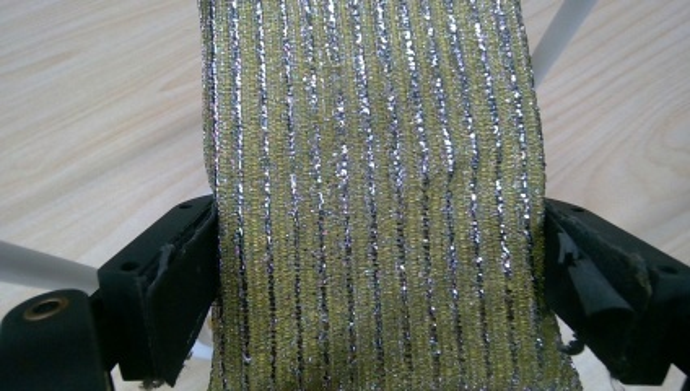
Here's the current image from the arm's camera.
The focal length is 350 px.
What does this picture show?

A yellow-green, knitted-looking item with shiny silvery stripes sits between two dark gripper fingers, above a pale wood-grain surface.

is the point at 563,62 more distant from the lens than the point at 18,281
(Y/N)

Y

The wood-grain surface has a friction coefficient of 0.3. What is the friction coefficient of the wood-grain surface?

The friction coefficient of the wood-grain surface is 0.3.

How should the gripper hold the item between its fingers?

Gently, by both sides

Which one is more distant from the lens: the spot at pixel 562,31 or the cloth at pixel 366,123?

spot at pixel 562,31

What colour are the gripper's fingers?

The gripper's fingers are black.

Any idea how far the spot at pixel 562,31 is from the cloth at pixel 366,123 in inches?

2.8

